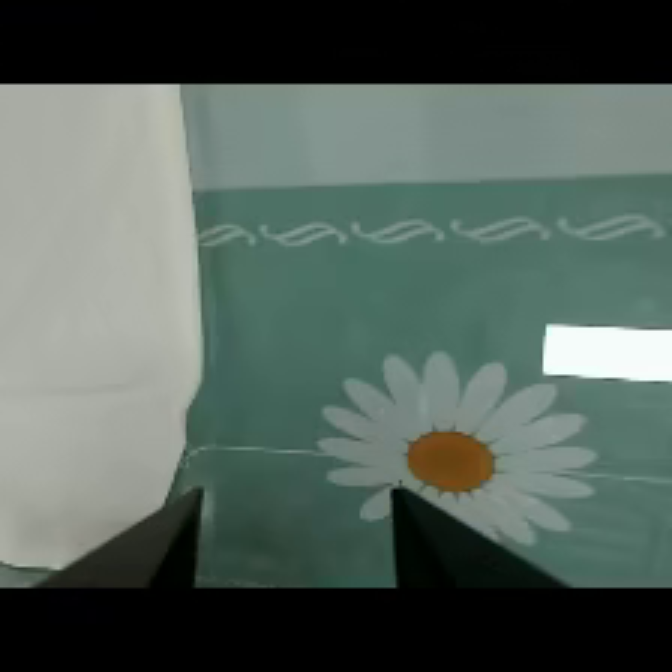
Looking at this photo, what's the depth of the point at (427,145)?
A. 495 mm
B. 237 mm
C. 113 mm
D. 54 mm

B. 237 mm

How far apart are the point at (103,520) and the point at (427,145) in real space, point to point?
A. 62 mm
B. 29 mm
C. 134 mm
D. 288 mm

D. 288 mm

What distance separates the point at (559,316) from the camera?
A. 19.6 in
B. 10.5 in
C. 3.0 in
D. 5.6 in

B. 10.5 in

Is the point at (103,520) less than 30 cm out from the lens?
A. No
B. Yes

A. No

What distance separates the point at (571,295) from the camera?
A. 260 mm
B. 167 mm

A. 260 mm

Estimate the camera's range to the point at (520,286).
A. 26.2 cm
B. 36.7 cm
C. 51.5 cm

A. 26.2 cm

